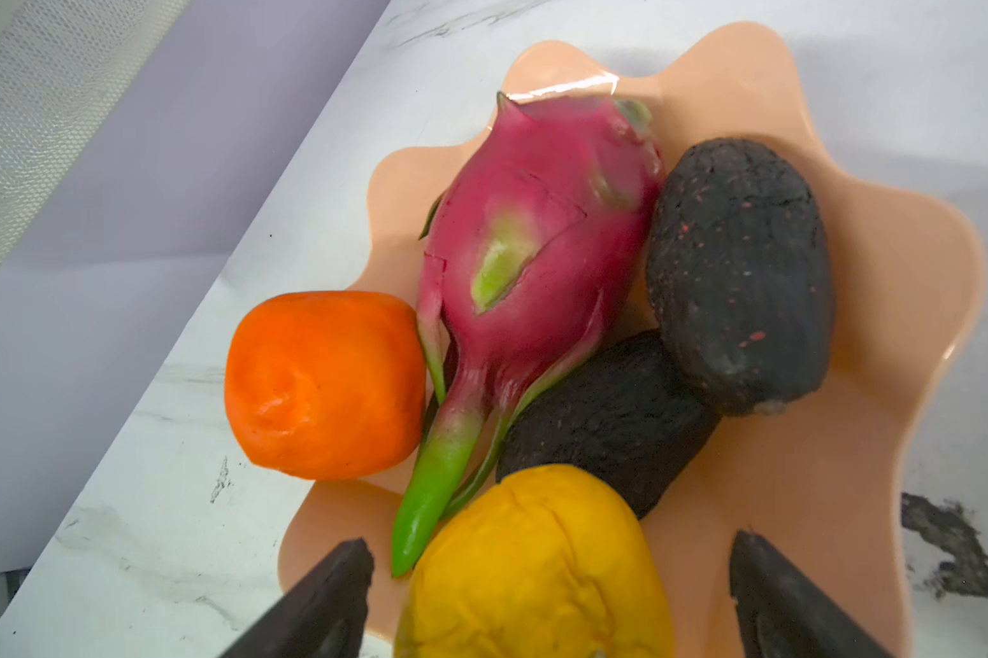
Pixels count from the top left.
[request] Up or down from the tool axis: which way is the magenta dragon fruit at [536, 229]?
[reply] Go up.
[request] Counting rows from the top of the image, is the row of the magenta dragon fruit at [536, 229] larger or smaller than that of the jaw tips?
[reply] The row number is smaller for the magenta dragon fruit at [536, 229].
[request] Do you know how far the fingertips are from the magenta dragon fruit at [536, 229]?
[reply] 0.091 m from the fingertips.
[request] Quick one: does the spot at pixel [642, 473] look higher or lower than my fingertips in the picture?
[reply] The spot at pixel [642, 473] is higher in the picture.
